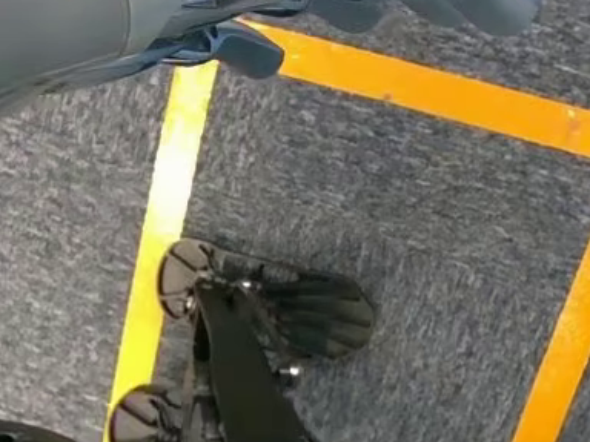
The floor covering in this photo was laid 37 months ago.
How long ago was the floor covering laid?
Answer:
The floor covering was laid 37 months ago.
What's the distance from my viewpoint to the surface at <527, 419>, in mm? Number only.
Answer:
317
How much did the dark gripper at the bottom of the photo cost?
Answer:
Can't tell from the photo
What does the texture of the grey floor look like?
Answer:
Flecked, like carpet
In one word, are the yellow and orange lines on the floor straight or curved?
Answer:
Straight
the depth at the yellow floor marking at <575, 310>, in mm? Number only.
Answer:
299
